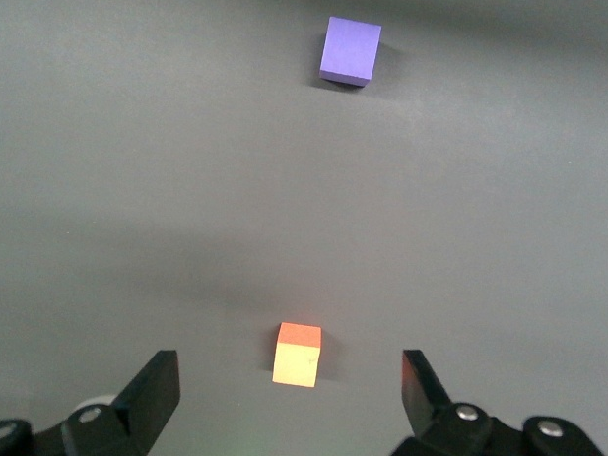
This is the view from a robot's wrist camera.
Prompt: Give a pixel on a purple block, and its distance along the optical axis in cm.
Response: <350, 50>, 44.3 centimeters

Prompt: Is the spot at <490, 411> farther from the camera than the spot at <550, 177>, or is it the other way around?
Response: spot at <490, 411>

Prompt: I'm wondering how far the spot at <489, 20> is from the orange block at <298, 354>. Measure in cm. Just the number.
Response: 50.4

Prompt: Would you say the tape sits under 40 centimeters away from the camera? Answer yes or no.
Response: can't see any tape

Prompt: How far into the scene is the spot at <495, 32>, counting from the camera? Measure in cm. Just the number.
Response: 48.2

